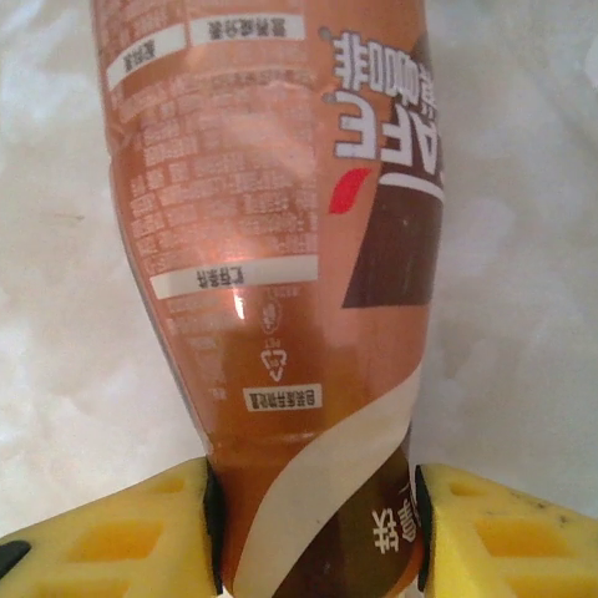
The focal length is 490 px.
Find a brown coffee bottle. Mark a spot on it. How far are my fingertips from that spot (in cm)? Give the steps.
Where the fingertips would meet: at (321, 489), depth: about 9.3 cm
Brown coffee bottle: at (280, 249), depth: about 6.2 cm
Forward = object depth - fingertip depth = 6.2 - 9.3 = -3.1 cm
Right of the fingertips: about -0.5 cm
Down from the fingertips: about -4.2 cm
Total distance = sqrt(forward^2 + right^2 + down^2) = sqrt((-3.1)^2 + (-0.5)^2 + (-4.2)^2) = 5.2 cm
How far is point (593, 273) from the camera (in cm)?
10.5
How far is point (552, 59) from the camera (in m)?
0.113
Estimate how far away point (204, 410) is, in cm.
7.1
